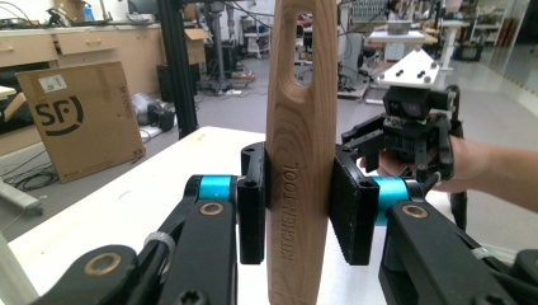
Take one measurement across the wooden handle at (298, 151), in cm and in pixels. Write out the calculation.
Real size ≈ 2.2 cm
Opposite edges: (267, 151), (333, 153)
Size in pixels = √((333 − 267)² + (153 − 151)²) = 66 px
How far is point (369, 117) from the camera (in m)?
2.617
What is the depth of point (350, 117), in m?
2.624
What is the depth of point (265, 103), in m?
3.052
